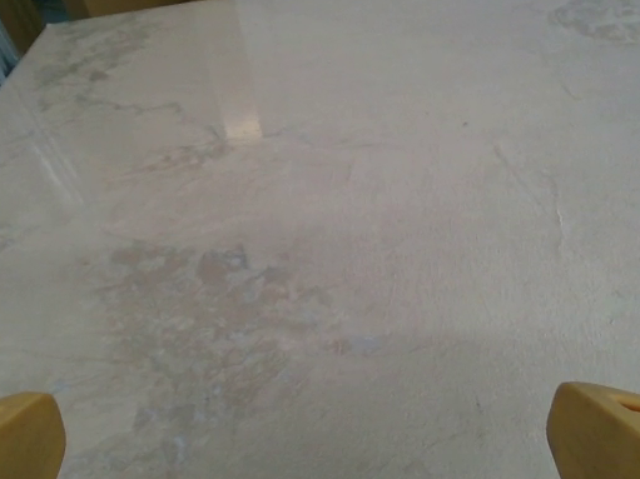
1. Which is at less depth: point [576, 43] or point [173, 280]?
point [173, 280]
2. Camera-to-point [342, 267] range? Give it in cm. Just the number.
23.0
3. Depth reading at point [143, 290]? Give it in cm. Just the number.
23.2
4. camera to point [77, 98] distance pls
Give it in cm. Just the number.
37.2
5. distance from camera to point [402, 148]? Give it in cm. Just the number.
28.5
